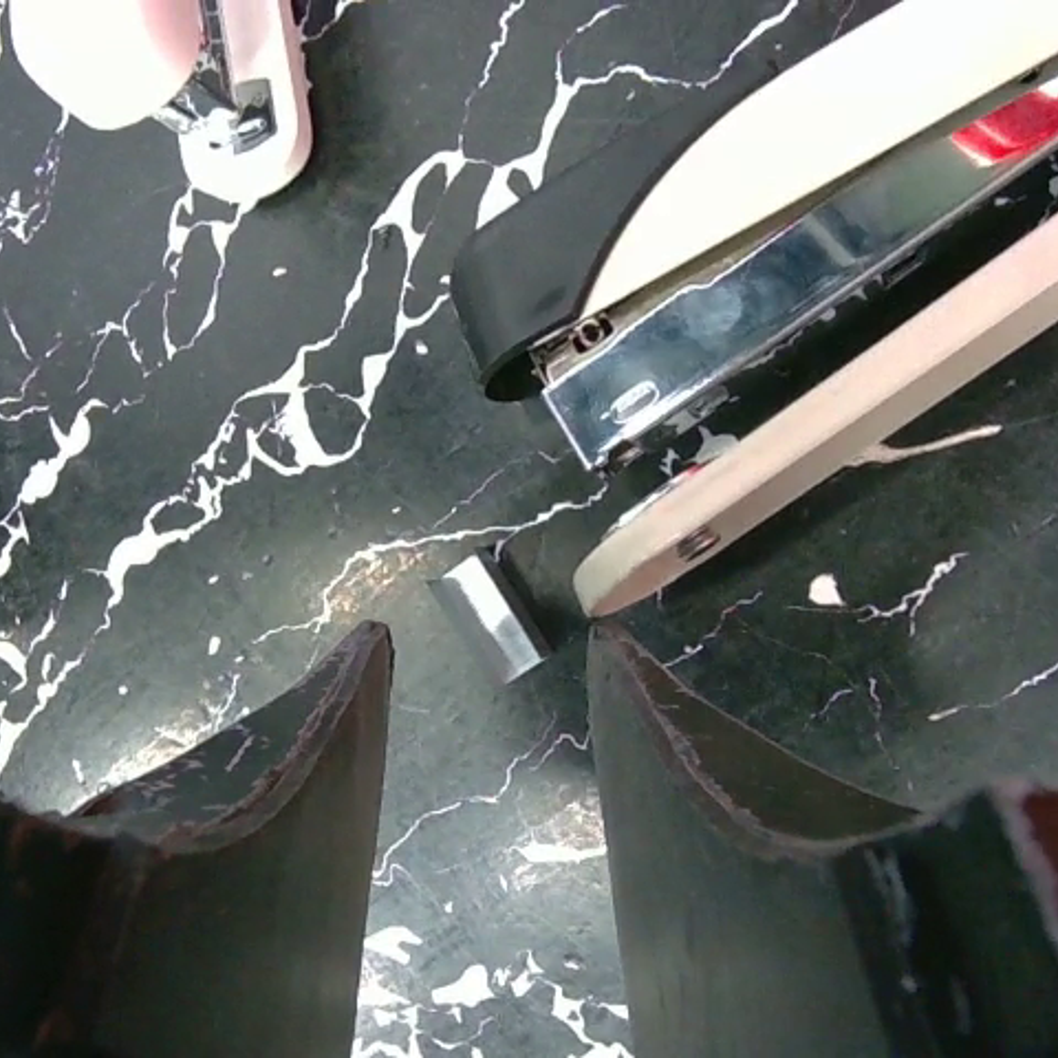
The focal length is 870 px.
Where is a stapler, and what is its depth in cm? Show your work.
Position in the image: (673, 265)
Opposite edges: (755, 86), (947, 395)
Span in pixels = √((947 - 755)² + (395 - 86)²) = 364 px
Real span ≈ 5.5 cm
Distance from the camera = focal length × real span / span in pixels = 870 × 5.5 / 364 = 13.1 cm
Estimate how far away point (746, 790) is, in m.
0.08
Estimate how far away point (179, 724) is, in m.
0.20
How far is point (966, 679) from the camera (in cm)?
14.7
